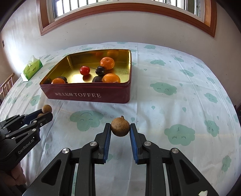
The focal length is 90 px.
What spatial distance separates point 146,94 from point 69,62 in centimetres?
30.4

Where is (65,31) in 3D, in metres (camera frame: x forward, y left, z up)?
(0.503, 0.453, 0.593)

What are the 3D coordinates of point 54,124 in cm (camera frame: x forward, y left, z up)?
(15.8, 13.9, -4.7)

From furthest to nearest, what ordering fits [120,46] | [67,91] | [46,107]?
[120,46] → [67,91] → [46,107]

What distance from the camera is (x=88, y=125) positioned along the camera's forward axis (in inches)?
6.26

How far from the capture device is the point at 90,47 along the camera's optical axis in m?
0.439

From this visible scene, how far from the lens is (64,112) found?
0.177 m

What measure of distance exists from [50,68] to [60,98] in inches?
11.02

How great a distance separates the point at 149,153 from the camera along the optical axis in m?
0.067

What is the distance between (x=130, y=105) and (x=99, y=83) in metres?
0.073

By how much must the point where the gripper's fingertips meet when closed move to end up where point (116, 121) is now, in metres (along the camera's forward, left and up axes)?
(-0.016, 0.006, 0.013)

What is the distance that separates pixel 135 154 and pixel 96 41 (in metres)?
0.734

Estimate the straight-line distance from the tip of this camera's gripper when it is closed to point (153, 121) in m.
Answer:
0.067

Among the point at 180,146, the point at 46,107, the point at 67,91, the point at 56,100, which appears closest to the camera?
the point at 180,146

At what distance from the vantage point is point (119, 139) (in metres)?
0.142

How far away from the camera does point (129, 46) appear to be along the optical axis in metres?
0.409

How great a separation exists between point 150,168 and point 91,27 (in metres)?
0.767

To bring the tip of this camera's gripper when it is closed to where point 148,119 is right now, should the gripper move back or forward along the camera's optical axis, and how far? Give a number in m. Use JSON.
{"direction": "forward", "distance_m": 0.033}

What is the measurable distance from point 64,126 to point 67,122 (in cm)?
1.1

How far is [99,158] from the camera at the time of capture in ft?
0.208

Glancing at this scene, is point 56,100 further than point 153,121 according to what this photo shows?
Yes

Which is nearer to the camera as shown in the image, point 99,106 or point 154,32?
point 99,106

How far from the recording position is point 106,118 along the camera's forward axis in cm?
16.7

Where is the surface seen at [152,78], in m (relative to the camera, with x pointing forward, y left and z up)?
(0.237, -0.088, 0.065)

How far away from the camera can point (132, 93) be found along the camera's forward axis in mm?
205

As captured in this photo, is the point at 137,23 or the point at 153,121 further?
the point at 137,23

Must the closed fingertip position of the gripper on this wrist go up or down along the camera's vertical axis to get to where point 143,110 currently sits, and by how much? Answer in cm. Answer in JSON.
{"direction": "up", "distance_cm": 2.0}
